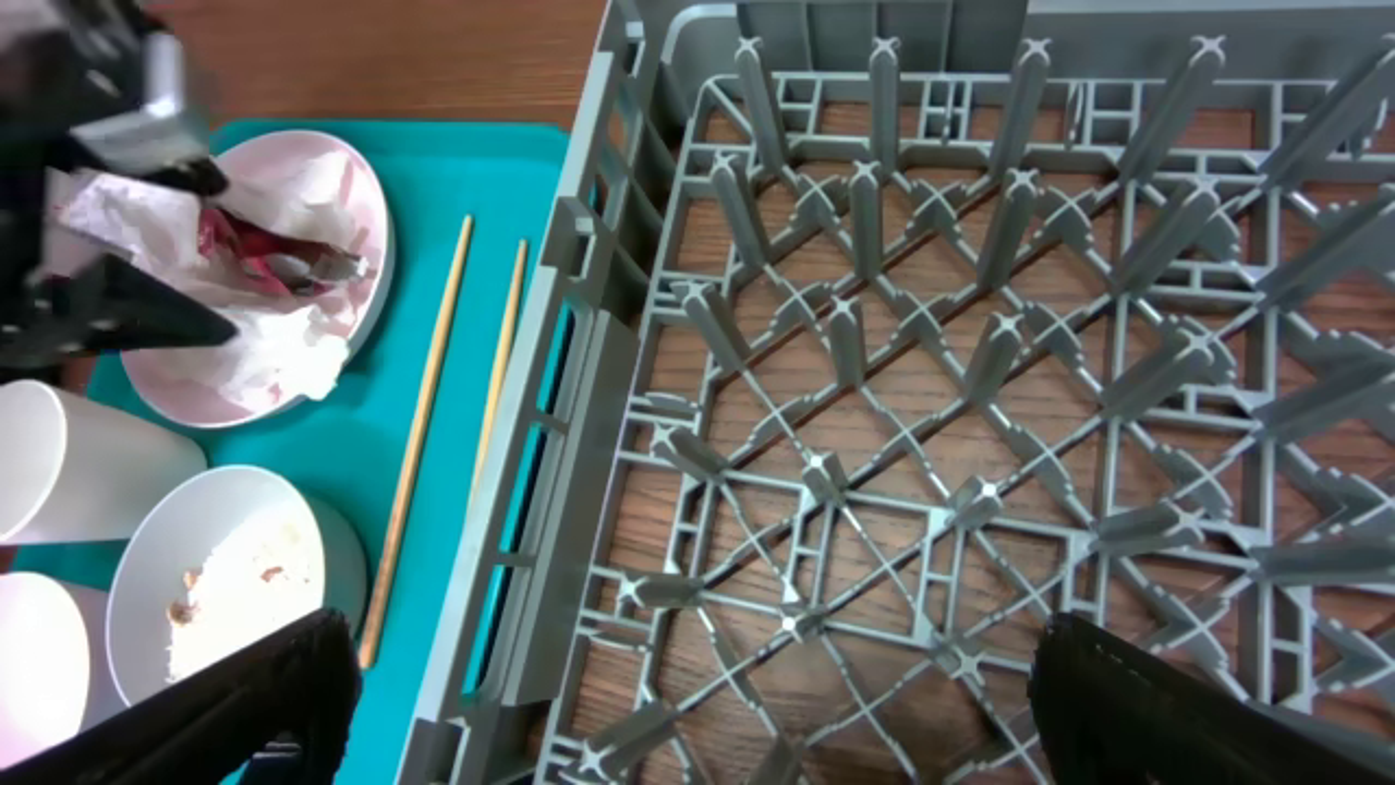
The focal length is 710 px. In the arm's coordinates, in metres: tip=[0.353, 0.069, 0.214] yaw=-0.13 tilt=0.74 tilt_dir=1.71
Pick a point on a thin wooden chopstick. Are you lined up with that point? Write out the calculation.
Thin wooden chopstick: at (467, 227)
Spot straight below the gripper: (806, 614)
Offset right in the picture ≈ -0.184 m
Offset up in the picture ≈ 0.204 m
Picture right, in the arm's axes = (cos(yaw), sin(yaw)) = (cos(-0.13), sin(-0.13)) = (0.992, -0.130)
Picture up, in the arm's axes = (-sin(yaw), cos(yaw)) = (0.130, 0.992)
Move = offset right × picture right + offset up × picture up = -0.184 × (0.992, -0.130) + 0.204 × (0.130, 0.992) = (-0.156, 0.226) m
Target = tip + move = (0.353, 0.069) + (-0.156, 0.226) = (0.197, 0.295) m
Distance to move = √((-0.156)² + 0.226²) = 0.275 m
Lined up (within 0.02 m)? 0.275 ≥ 0.02, so no
